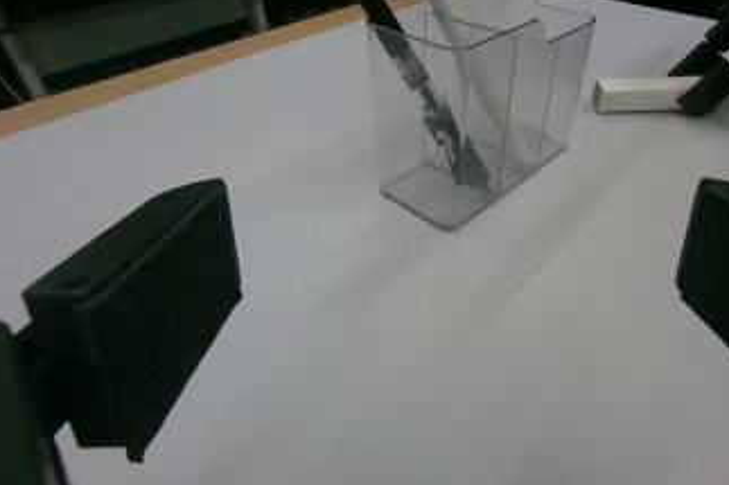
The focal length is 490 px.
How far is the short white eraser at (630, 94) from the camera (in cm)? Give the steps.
Real size ≈ 6.4 cm
Edge pixels: (592, 94), (680, 94)
Size in pixels = 680 - 592 = 88 px
Depth = focal length * real size / size in pixels = 490 * 6.4 / 88 = 35.6 cm
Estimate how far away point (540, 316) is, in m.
0.225
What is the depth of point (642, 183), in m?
0.305
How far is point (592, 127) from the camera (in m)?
0.358
